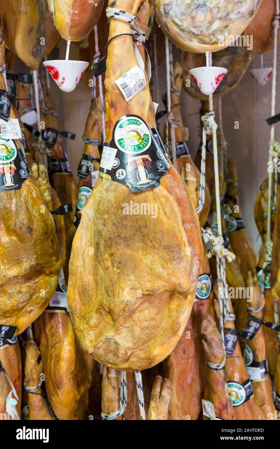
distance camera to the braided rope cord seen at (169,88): 1.382 meters.
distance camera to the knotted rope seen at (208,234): 1.380 meters.
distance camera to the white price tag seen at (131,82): 1.131 meters.
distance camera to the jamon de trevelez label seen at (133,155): 1.131 meters.
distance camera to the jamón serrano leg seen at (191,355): 1.450 meters.
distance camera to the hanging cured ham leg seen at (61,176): 1.561 meters.
